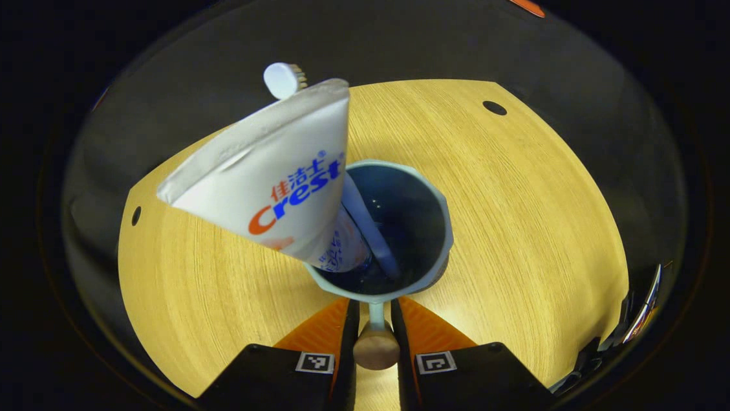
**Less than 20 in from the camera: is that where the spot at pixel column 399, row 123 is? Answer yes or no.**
Yes

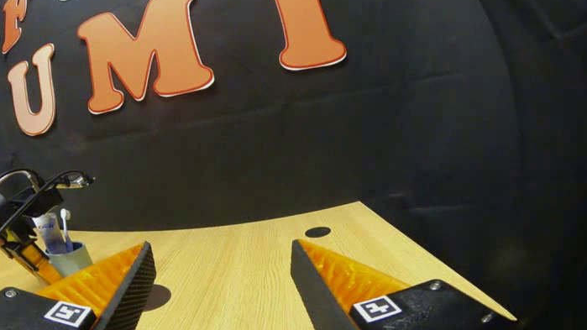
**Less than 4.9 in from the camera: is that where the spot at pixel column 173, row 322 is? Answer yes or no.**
No

